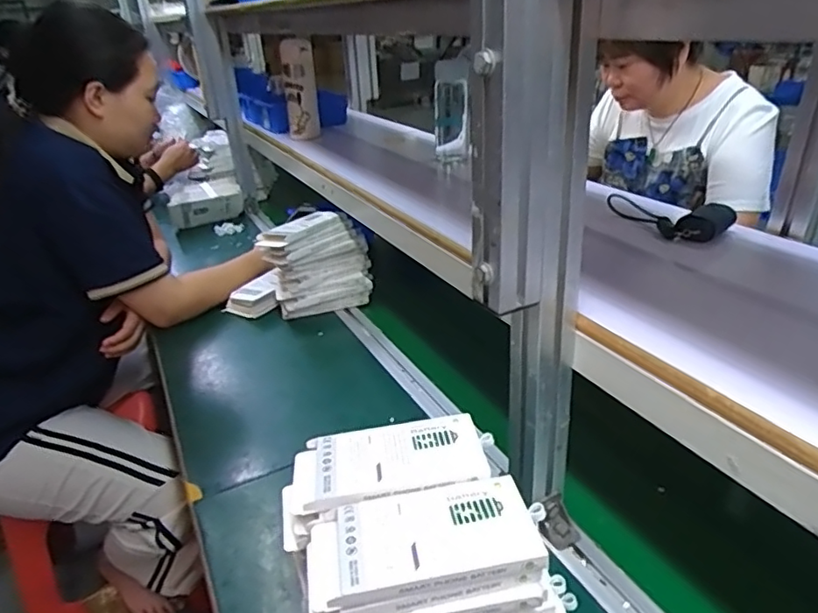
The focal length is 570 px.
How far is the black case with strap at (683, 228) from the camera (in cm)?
65.2
